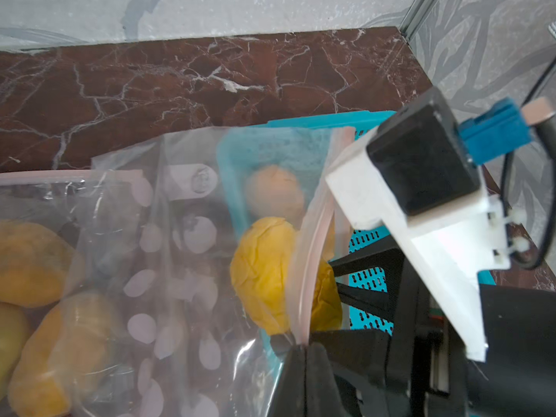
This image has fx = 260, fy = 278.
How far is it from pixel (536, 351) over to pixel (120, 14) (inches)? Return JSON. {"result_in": 22.4}
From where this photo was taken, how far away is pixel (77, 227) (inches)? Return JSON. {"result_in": 12.5}
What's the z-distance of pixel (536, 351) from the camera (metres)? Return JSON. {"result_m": 0.091}
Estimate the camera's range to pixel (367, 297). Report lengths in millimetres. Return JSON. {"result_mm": 183}
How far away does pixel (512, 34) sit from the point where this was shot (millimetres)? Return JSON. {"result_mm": 448}
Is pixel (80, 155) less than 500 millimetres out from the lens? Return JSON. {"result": true}
